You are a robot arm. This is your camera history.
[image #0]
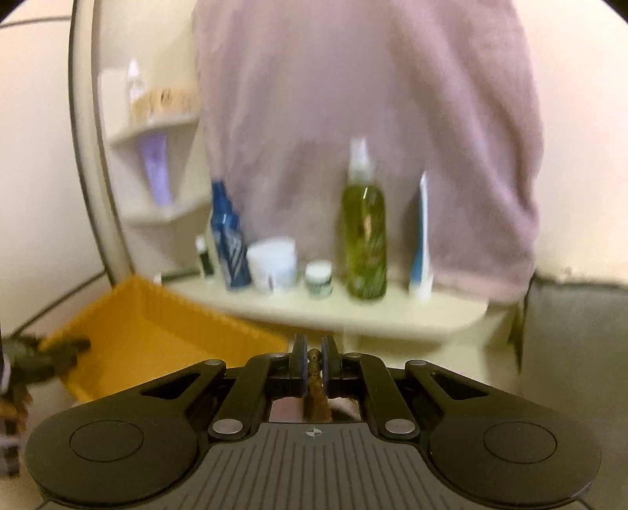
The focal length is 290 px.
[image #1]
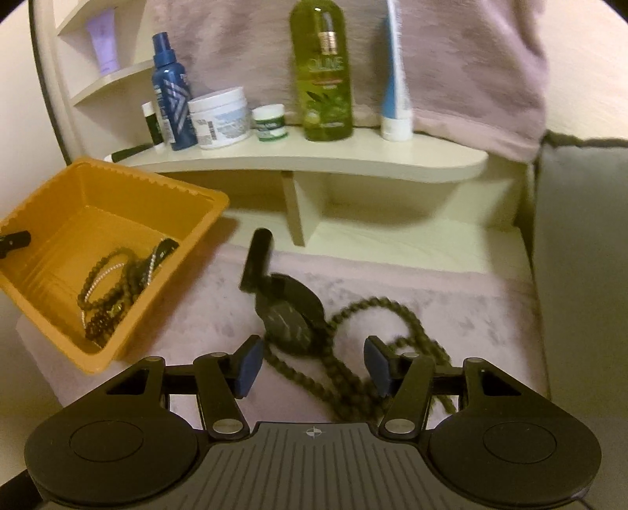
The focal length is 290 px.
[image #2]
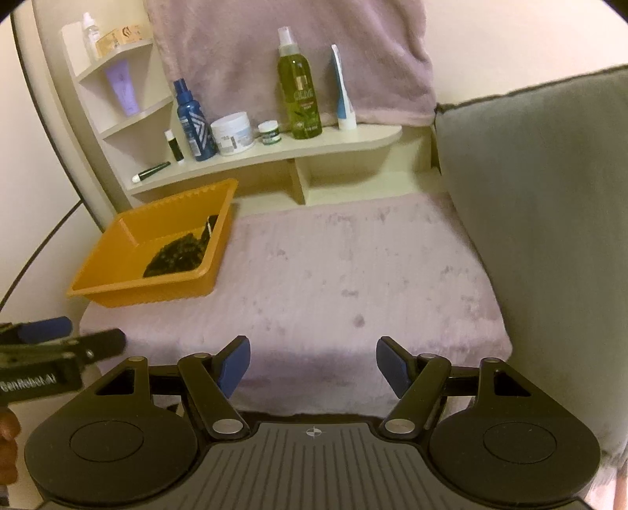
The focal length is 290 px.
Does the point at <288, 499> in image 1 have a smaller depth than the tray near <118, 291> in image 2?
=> yes
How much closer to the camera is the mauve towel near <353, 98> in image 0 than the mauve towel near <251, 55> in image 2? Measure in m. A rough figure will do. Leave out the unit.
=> 0.08
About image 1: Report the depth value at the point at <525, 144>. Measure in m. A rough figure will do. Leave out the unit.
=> 0.20
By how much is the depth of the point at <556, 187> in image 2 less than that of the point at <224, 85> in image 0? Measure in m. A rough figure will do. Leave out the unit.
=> 0.14
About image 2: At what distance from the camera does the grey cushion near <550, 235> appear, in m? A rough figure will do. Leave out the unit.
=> 0.20
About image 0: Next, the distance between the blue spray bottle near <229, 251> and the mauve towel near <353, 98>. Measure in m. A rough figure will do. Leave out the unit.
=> 0.25
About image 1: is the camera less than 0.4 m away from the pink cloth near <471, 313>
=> yes
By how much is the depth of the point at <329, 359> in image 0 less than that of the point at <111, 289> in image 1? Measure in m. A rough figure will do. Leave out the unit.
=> 0.16
